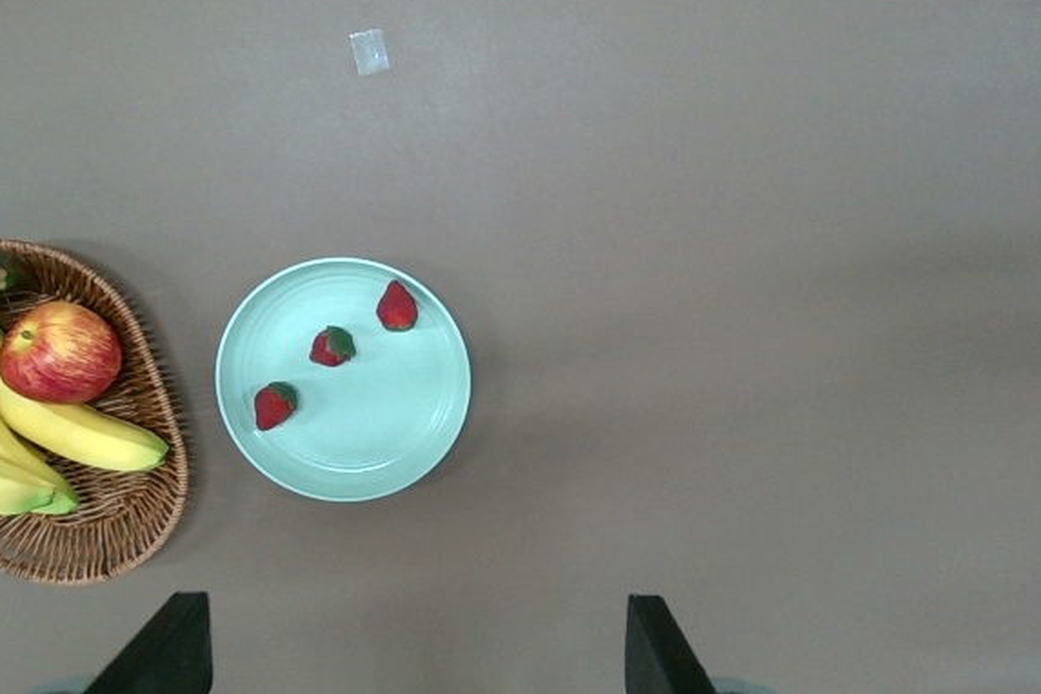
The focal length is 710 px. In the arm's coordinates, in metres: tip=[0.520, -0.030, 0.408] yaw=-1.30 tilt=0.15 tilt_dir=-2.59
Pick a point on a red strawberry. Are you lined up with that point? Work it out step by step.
Red strawberry: at (396, 309)
Where the gripper would land: (430, 306)
Gap right in the picture ≈ -0.026 m
Gap up in the picture ≈ 0.000 m
Picture right, in the arm's axes = (cos(yaw), sin(yaw)) = (cos(-1.30), sin(-1.30)) = (0.267, -0.964)
Picture up, in the arm's axes = (-sin(yaw), cos(yaw)) = (0.964, 0.267)
Move = gap right × picture right + gap up × picture up = -0.026 × (0.267, -0.964) + 0.000 × (0.964, 0.267) = (-0.007, 0.025) m
New position = tip + move = (0.520, -0.030) + (-0.007, 0.025) = (0.513, -0.005) m
Distance to move = √((-0.007)² + 0.025²) = 0.026 m
Lined up (within 0.02 m)? 0.026 ≥ 0.02, so no
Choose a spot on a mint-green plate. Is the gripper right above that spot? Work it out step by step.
Mint-green plate: at (376, 422)
Where the gripper would land: (430, 306)
Gap right in the picture ≈ -0.046 m
Gap up in the picture ≈ -0.096 m
Picture right, in the arm's axes = (cos(yaw), sin(yaw)) = (cos(-1.30), sin(-1.30)) = (0.267, -0.964)
Picture up, in the arm's axes = (-sin(yaw), cos(yaw)) = (0.964, 0.267)
Move = gap right × picture right + gap up × picture up = -0.046 × (0.267, -0.964) + (-0.096) × (0.964, 0.267) = (-0.105, 0.019) m
New position = tip + move = (0.520, -0.030) + (-0.105, 0.019) = (0.415, -0.011) m
Distance to move = √((-0.105)² + 0.019²) = 0.107 m
Lined up (within 0.02 m)? 0.107 ≥ 0.02, so no
